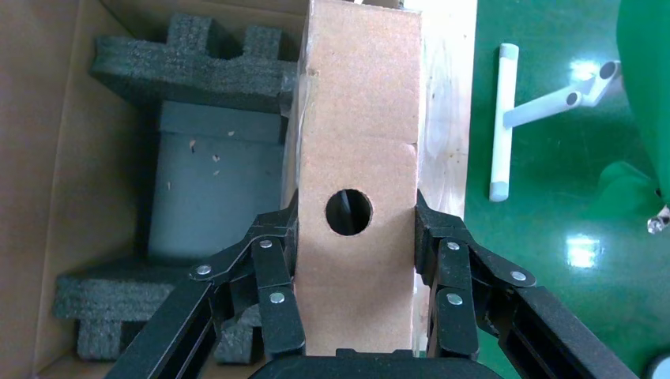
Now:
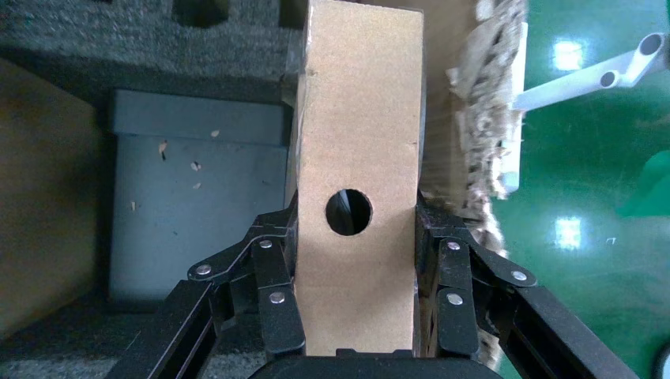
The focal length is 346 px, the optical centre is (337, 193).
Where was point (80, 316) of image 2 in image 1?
[128, 263]
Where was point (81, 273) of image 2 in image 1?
[129, 233]
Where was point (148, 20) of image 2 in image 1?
[189, 54]
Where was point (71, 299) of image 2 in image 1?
[122, 252]
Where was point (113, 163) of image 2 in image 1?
[156, 154]
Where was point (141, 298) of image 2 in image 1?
[171, 255]
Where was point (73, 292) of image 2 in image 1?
[123, 246]
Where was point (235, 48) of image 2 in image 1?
[247, 74]
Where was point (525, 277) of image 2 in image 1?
on the gripper
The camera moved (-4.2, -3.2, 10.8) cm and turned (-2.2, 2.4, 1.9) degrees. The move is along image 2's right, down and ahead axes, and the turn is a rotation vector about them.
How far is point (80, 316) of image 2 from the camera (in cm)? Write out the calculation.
Match in image 1: (128, 263)
Lens distortion: small
With the camera's turn undone = (128, 263) rotated by (2.2, -2.4, -1.9) degrees = (112, 258)
Parallax in y = 258 - 316 = -58 px
Pixels from centre = 258 - 193 = 65 px
Depth = (focal length × move down - pixels from centre × move ahead) / parallax = (346 × (-3.2) - 65 × 10.8) / (-58) = (-1107.2 - 702) / (-58) = -1809.2 / (-58) = 31.2 cm
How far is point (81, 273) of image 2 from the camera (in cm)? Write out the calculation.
Match in image 1: (129, 233)
Lens distortion: small
With the camera's turn undone = (129, 233) rotated by (2.2, -2.4, -1.9) degrees = (111, 228)
Parallax in y = 228 - 273 = -45 px
Pixels from centre = 228 - 193 = 35 px
Depth = (focal length × move down - pixels from centre × move ahead) / parallax = (346 × (-3.2) - 35 × 10.8) / (-45) = (-1107.2 - 378) / (-45) = -1485.2 / (-45) = 33.0 cm
